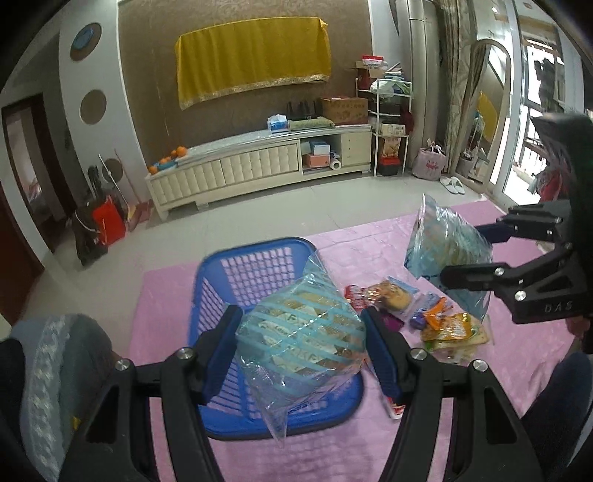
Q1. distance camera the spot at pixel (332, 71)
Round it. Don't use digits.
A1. one hundred thirty-nine centimetres

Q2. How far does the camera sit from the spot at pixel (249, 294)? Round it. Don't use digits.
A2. thirty-eight centimetres

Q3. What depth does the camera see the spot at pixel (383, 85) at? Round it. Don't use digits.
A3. one hundred twenty-three centimetres

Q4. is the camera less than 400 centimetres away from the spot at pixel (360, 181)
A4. yes

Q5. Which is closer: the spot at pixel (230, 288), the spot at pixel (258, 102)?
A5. the spot at pixel (230, 288)

